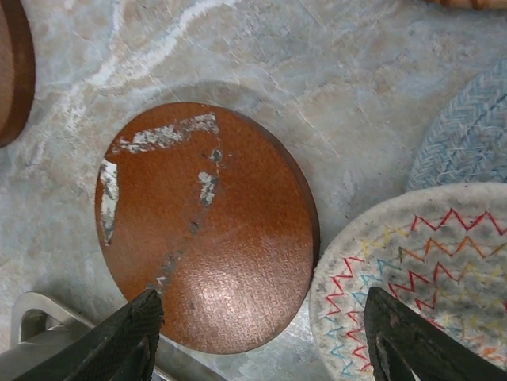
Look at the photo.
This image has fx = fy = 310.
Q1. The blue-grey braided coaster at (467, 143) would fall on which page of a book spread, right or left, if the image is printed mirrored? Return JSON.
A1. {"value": "left"}

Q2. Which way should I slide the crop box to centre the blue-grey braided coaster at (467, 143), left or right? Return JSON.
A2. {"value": "right"}

